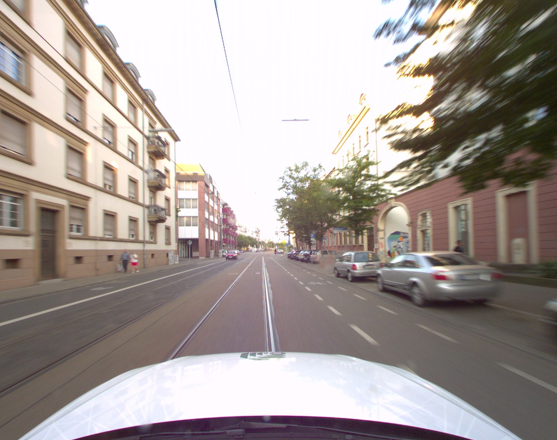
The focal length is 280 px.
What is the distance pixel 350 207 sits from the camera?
17.1 metres

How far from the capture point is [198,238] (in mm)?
51534

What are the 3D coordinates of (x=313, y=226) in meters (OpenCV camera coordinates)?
(3.32, 0.73, 27.35)

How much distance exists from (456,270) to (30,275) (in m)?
16.1

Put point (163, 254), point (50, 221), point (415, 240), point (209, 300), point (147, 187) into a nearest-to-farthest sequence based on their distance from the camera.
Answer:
point (209, 300) < point (50, 221) < point (415, 240) < point (147, 187) < point (163, 254)

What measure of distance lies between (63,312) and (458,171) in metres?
11.2

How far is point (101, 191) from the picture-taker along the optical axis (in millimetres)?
17718

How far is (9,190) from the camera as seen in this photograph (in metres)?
10.9

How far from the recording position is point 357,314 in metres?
6.48

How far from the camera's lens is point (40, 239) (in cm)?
1246

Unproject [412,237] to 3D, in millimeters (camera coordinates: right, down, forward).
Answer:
(9505, 1293, 20592)

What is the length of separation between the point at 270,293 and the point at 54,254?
12007 mm

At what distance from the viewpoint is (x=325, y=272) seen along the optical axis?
1856cm

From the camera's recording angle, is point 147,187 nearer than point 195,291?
No

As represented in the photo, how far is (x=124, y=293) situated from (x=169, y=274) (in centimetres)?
859

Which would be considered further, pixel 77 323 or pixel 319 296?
pixel 319 296

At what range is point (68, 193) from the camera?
1436 centimetres

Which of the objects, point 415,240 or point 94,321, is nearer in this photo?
point 94,321

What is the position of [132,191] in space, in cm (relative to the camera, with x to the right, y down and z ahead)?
(-1214, -230, 2251)

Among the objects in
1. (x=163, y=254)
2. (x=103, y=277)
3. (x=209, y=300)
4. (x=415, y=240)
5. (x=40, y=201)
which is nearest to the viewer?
(x=209, y=300)

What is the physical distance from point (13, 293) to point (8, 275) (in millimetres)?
1439

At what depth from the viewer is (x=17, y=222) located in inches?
455

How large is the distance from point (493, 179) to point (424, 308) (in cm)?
456
